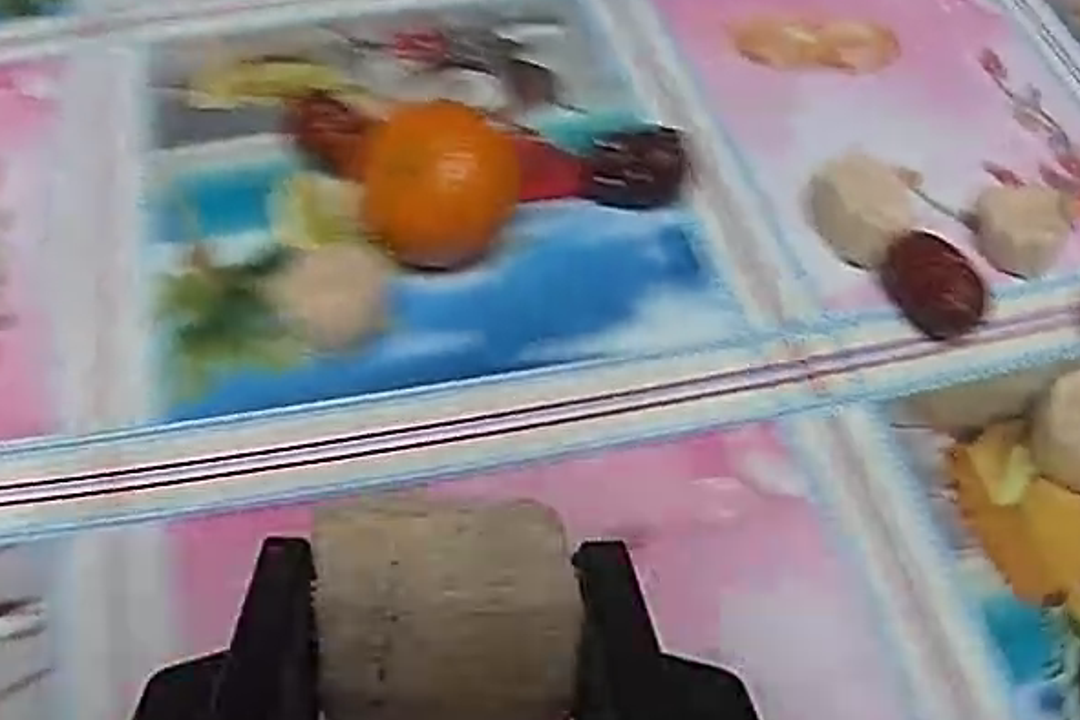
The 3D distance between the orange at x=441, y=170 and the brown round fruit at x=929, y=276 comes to 0.106 m.
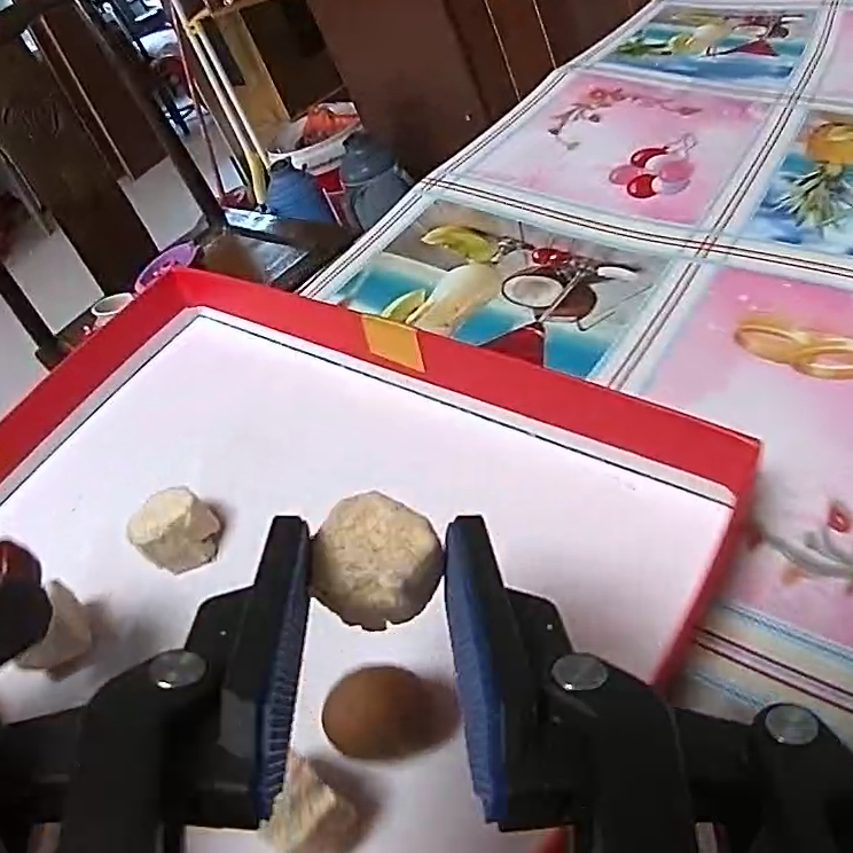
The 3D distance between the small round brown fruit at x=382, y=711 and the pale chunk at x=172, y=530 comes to 0.091 m.
